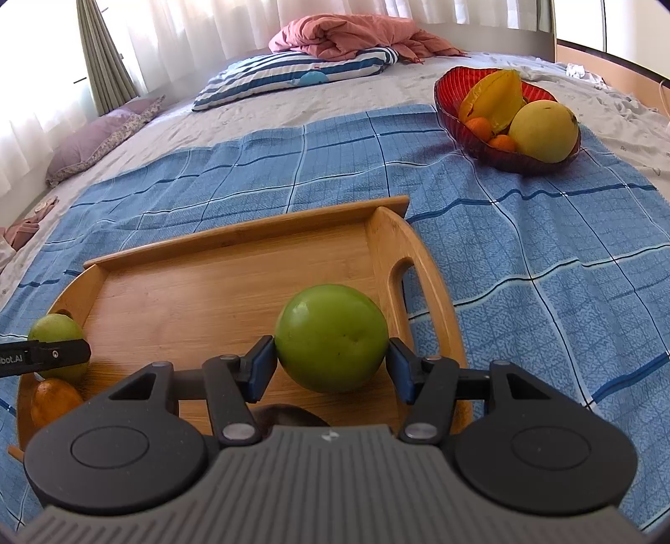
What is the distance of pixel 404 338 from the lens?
0.180 m

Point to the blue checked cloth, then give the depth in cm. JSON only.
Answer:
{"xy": [524, 260], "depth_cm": 21.1}

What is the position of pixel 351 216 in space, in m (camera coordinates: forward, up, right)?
(0.274, 0.044, 0.017)

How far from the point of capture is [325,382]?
0.399 ft

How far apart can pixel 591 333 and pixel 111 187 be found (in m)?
0.758

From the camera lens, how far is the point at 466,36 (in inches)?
44.08

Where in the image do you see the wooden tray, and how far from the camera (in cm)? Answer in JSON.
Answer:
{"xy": [235, 234], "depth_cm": 28.3}

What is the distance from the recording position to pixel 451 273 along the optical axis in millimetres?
221

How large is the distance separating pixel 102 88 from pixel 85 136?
0.393 meters

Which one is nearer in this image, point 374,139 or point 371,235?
point 371,235

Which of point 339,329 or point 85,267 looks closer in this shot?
point 339,329

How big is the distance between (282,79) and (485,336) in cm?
97.2

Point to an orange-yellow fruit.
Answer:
[55, 404]

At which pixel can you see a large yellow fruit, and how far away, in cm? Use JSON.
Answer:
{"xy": [545, 132], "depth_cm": 26.8}

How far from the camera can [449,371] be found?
0.278 ft

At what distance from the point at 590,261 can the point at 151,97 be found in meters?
1.900

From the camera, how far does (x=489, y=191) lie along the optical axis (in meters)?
0.288

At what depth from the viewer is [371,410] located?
6.27 inches

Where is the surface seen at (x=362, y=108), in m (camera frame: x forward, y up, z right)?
(0.580, 0.324, 0.062)

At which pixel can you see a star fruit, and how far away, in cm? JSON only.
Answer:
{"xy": [496, 98], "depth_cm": 32.2}

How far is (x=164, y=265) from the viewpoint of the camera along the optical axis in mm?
288

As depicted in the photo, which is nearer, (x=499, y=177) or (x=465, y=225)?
(x=465, y=225)
